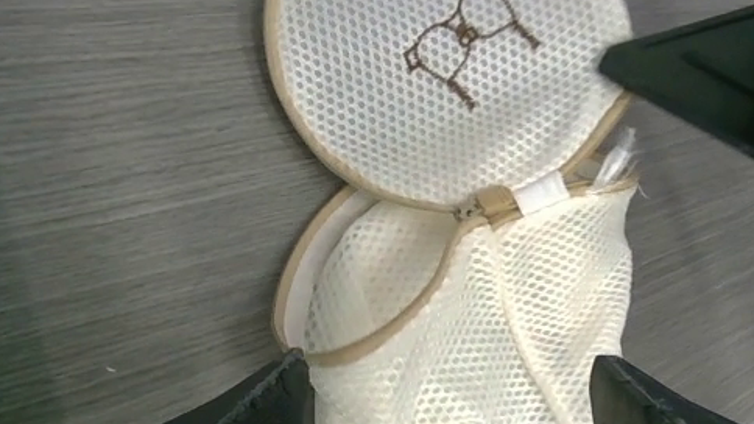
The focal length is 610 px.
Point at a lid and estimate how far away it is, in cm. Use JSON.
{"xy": [438, 42], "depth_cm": 26.3}
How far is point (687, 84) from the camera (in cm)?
26.2
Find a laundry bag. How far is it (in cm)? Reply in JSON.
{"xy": [455, 292], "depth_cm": 23.9}
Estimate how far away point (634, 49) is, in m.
0.266
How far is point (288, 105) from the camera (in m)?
0.255
